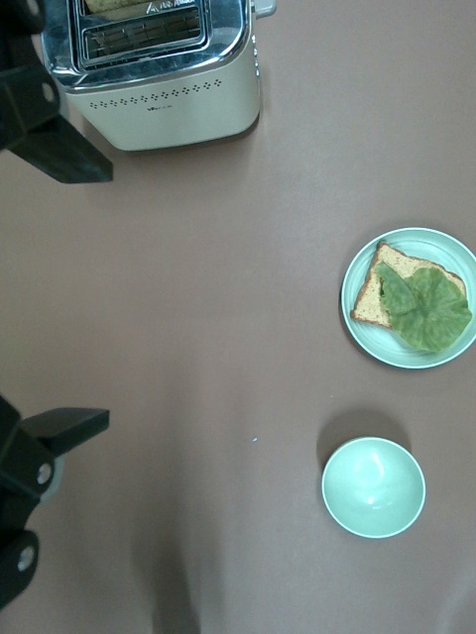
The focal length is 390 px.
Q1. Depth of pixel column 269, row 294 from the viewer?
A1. Looks like 58.8cm.

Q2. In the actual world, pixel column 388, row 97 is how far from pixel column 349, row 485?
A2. Around 57.6cm.

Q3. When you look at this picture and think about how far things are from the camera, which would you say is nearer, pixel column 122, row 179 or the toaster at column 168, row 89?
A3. Going with the toaster at column 168, row 89.

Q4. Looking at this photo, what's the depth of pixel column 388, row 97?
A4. About 56.7cm.

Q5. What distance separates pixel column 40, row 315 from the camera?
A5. The depth is 63.8cm.

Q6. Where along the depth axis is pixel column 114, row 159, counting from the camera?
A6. The depth is 62.5cm.

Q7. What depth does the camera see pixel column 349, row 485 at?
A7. Estimated at 55.6cm.

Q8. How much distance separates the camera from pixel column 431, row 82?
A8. Close to 55.9cm.

